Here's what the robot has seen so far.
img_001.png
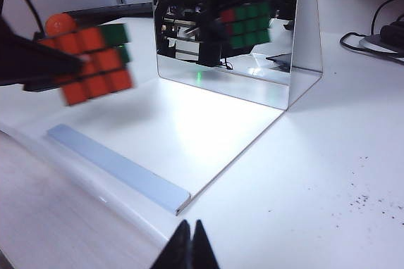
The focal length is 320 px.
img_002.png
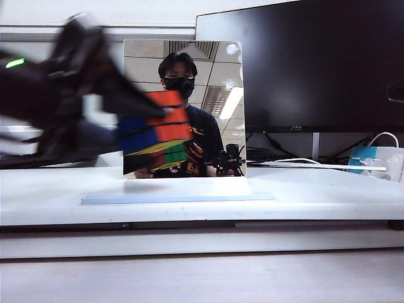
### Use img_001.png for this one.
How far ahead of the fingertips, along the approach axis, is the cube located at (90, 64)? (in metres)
Around 0.186m.

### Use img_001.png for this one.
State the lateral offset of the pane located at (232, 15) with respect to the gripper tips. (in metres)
Right by 0.014m.

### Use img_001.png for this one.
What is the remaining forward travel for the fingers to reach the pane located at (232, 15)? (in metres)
Around 0.258m.

